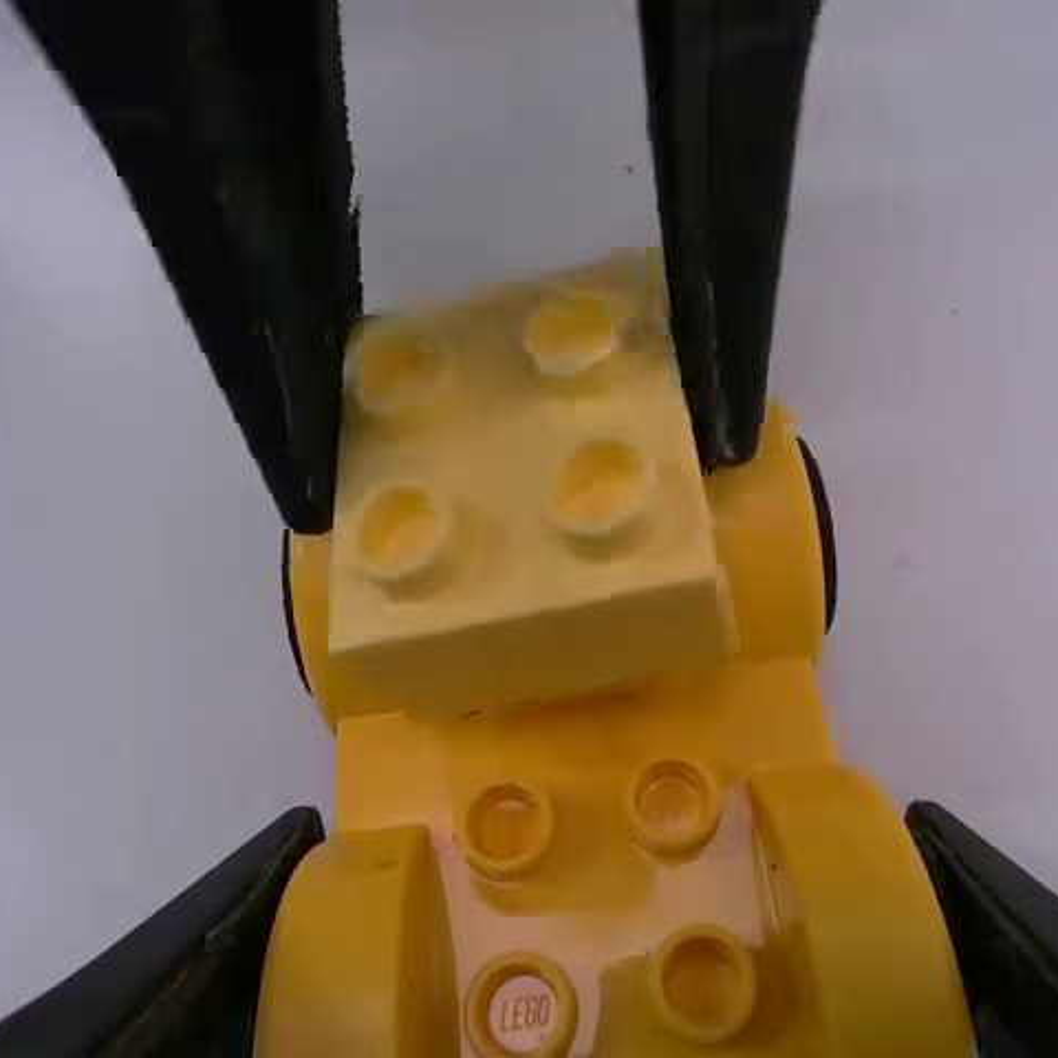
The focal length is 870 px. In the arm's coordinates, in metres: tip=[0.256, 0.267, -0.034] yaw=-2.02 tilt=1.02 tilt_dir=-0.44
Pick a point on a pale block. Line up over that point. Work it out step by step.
Pale block: pixel (523, 497)
Going straight down, the gripper lands at: (619, 856)
Offset right in the picture ≈ -0.007 m
Offset up in the picture ≈ 0.020 m
Picture right, in the arm's axes = (cos(yaw), sin(yaw)) = (cos(-2.02), sin(-2.02)) = (-0.434, -0.901)
Picture up, in the arm's axes = (-sin(yaw), cos(yaw)) = (0.901, -0.434)
Move = offset right * picture right + offset up * picture up = -0.007 * (-0.434, -0.901) + 0.020 * (0.901, -0.434) = (0.021, -0.002) m
Target = tip + move = (0.256, 0.267) + (0.021, -0.002) = (0.277, 0.265) m
Distance to move = sqrt(0.021^2 + (-0.002)^2) = 0.021 m
Lined up before moving (within 0.02 m)? 0.021 >= 0.02, so no
